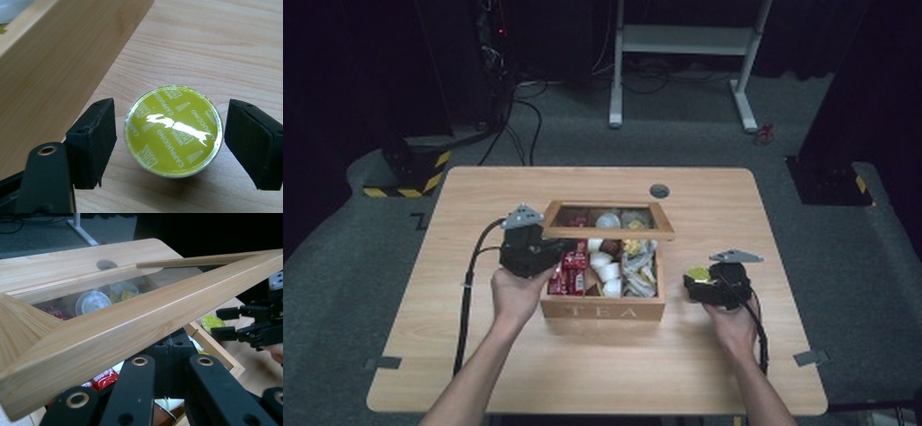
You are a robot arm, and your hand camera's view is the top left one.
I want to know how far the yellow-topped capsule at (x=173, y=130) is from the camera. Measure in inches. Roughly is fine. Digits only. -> 4
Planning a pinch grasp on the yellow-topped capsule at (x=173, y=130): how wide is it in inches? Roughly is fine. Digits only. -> 2
